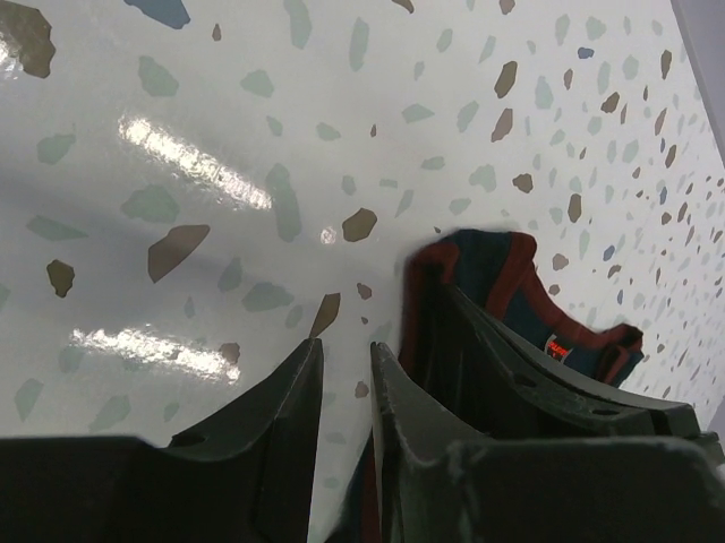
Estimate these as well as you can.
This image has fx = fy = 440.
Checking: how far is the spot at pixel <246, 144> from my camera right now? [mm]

Close to 164 mm.

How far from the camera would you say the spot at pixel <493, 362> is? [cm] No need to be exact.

I'd estimate 18 cm.

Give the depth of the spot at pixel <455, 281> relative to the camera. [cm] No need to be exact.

The depth is 24 cm.

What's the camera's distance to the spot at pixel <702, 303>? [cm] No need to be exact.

50 cm, roughly.

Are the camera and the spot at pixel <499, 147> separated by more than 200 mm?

yes

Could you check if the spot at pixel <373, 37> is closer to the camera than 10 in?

yes

